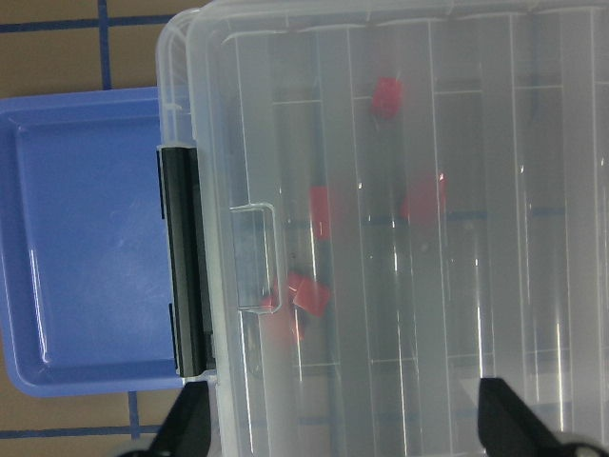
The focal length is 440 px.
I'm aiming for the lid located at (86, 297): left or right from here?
left

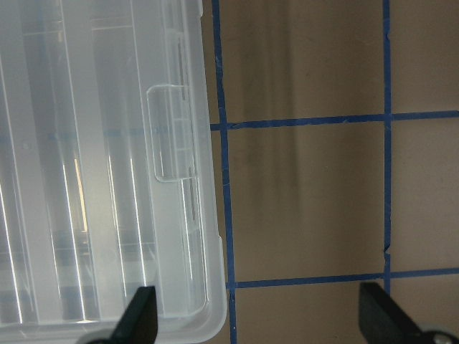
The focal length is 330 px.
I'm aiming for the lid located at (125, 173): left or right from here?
left

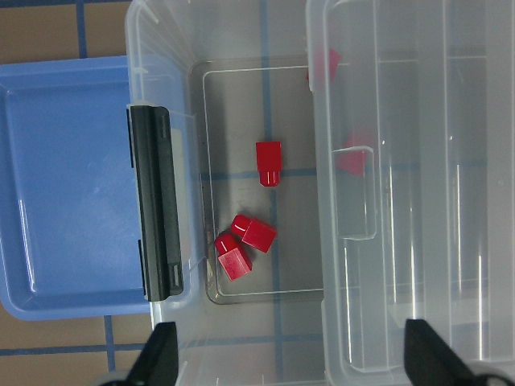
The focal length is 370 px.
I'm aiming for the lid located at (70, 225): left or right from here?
left

